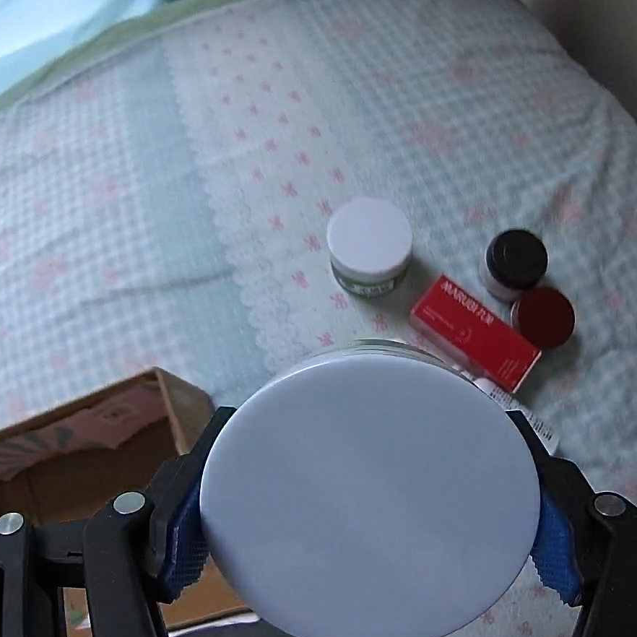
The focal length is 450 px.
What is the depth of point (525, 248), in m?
0.354
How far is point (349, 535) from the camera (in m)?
0.075
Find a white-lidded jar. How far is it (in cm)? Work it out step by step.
Location: (369, 233)
Edge pixels: (369, 198), (369, 297)
Span in the image = 297 - 198 = 99 px
True span ~ 8.2 cm
Depth = focal length * true span / span in the image = 450 * 8.2 / 99 = 37.3 cm
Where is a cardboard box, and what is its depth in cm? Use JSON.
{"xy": [52, 468], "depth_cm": 31.8}
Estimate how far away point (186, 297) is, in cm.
38.1
